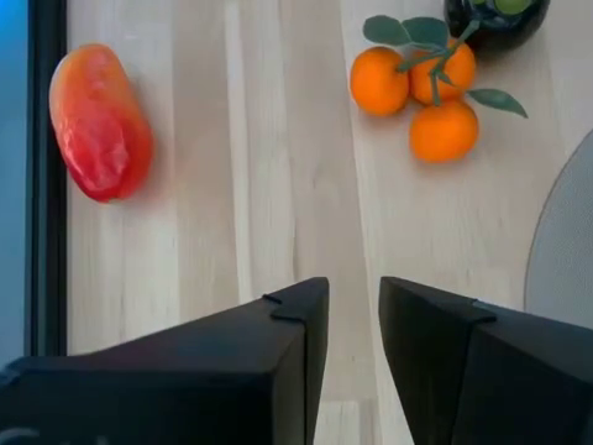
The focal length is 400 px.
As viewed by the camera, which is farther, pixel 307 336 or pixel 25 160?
pixel 25 160

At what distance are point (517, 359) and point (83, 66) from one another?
1.094ft

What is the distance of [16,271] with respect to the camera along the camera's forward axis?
33.6cm

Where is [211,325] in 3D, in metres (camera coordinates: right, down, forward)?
(-0.013, 0.016, 0.063)

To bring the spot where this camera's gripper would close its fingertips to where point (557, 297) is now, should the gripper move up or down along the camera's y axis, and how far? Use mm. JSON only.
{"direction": "down", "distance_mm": 27}

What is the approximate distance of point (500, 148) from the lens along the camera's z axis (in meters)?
0.263

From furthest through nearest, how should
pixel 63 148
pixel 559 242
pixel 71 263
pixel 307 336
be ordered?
pixel 71 263
pixel 63 148
pixel 559 242
pixel 307 336

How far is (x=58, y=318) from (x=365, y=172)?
264 mm

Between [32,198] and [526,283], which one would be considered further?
[32,198]

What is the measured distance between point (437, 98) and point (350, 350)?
0.568ft

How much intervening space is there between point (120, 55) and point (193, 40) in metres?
0.069

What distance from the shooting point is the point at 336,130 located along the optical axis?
29.4 centimetres

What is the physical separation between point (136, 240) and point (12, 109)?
0.569 ft

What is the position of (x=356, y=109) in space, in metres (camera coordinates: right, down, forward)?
(0.044, -0.083, 0.292)

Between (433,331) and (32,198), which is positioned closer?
(433,331)

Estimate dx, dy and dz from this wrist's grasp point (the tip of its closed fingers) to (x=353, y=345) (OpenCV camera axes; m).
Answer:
(0.023, 0.063, 0.160)

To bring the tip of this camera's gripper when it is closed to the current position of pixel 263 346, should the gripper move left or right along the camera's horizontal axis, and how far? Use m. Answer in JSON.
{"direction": "left", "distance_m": 0.021}

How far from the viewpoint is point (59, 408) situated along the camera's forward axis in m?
0.037

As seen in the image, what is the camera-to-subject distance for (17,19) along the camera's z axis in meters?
0.380

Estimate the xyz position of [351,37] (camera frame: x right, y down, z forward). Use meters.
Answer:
(0.042, -0.140, 0.301)

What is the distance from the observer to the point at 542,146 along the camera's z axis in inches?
10.08

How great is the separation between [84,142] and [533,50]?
1.043ft

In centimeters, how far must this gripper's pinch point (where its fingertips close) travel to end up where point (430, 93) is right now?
18.5

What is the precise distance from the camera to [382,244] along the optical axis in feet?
0.898

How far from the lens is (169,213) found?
12.57 inches

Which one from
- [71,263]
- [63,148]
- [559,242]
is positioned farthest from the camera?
[71,263]

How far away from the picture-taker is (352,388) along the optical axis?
0.265 m
